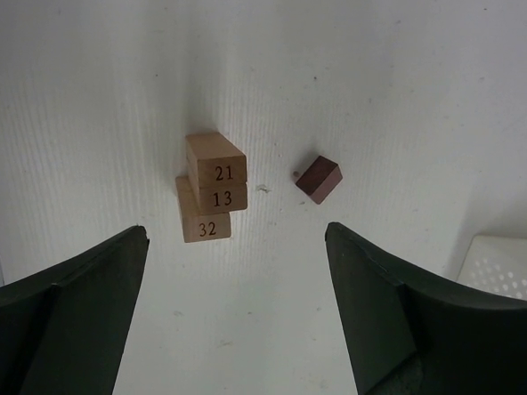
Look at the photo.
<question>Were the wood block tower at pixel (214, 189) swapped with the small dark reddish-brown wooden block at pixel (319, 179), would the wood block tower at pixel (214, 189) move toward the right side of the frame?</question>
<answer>yes</answer>
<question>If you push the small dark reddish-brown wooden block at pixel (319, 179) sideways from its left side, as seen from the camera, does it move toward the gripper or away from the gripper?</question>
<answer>away from the gripper</answer>
